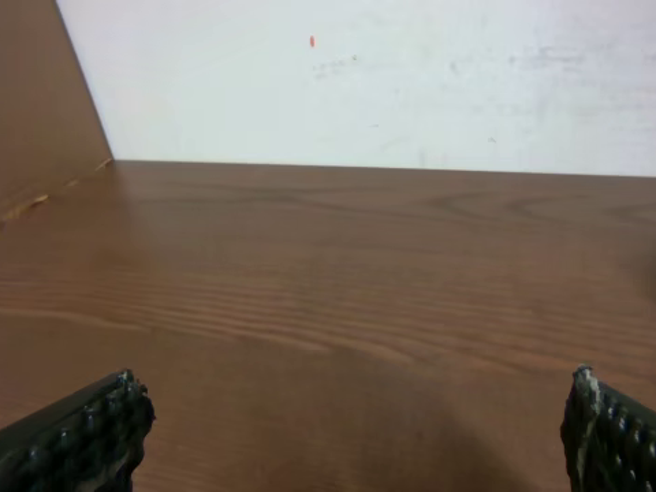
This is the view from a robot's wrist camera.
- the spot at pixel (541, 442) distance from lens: 249 mm
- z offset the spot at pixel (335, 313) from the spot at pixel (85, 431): 282 mm
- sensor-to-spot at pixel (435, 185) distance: 554 mm
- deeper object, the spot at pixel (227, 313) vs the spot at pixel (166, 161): the spot at pixel (166, 161)
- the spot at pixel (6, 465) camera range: 64 mm
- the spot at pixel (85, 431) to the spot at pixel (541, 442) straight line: 251 mm
